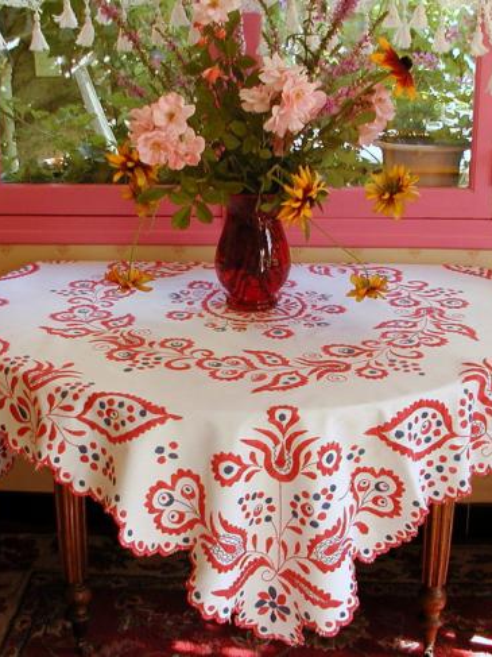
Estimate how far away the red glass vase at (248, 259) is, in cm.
176.6
